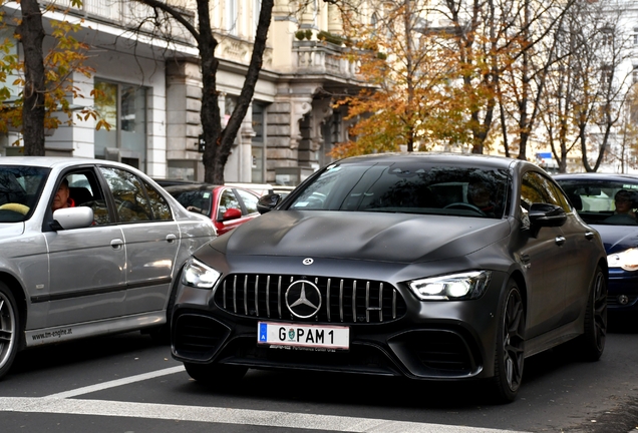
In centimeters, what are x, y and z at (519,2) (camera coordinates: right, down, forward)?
(593, -634, 4619)

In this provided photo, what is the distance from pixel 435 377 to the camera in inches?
335

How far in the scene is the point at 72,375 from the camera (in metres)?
10.7

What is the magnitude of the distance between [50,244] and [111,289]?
1.04 metres

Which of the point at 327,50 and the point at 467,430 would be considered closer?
the point at 467,430

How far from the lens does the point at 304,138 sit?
198 feet

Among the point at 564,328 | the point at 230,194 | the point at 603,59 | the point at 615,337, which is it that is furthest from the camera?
the point at 603,59

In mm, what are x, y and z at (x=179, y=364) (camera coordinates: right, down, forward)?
(-1015, 1073, 11309)

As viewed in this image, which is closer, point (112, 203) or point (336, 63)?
point (112, 203)

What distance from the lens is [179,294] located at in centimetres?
920

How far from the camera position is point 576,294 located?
37.4 ft

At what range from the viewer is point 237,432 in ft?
25.3

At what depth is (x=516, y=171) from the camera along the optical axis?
10.6 metres

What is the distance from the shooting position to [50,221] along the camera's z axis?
11.0 m

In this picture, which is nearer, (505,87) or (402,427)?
(402,427)

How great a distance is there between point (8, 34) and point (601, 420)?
1074 inches

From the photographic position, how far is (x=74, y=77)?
3830 centimetres

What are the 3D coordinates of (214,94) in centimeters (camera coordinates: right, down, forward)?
(-198, -230, 2944)

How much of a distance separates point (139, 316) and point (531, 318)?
3.77 meters

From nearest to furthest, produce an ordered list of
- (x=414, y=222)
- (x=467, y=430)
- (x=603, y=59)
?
(x=467, y=430) < (x=414, y=222) < (x=603, y=59)

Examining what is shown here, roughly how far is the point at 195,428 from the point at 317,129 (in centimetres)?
5296

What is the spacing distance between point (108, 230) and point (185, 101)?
3401 centimetres

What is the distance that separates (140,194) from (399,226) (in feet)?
13.9
